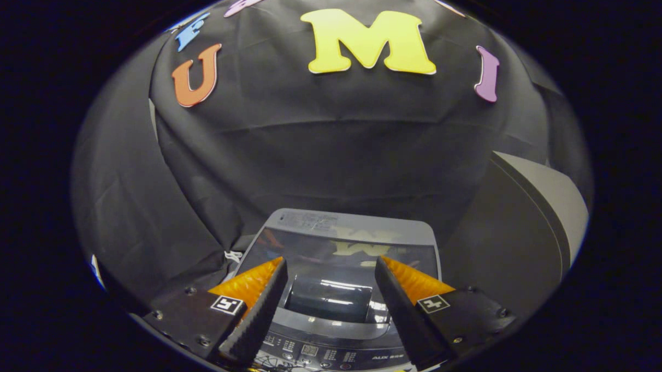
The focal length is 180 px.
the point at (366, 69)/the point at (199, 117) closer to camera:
the point at (366, 69)
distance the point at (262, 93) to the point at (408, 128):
0.38 metres
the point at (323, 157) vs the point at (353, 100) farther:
the point at (323, 157)
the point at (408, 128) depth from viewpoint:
0.38 metres
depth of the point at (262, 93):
0.37 metres
